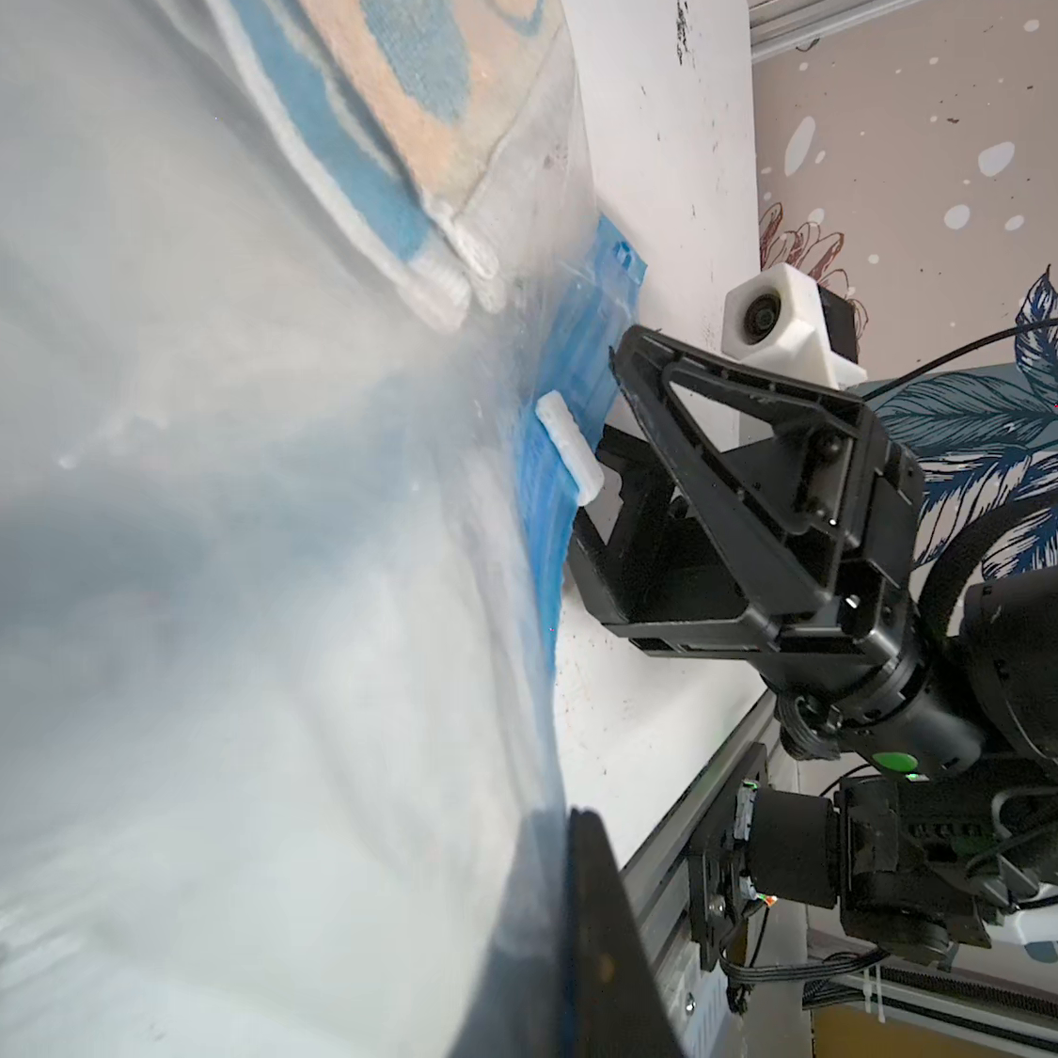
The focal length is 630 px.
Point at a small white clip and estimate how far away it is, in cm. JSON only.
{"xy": [570, 448], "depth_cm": 20.8}
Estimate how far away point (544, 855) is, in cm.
8.2
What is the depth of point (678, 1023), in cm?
32.9
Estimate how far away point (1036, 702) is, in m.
0.196
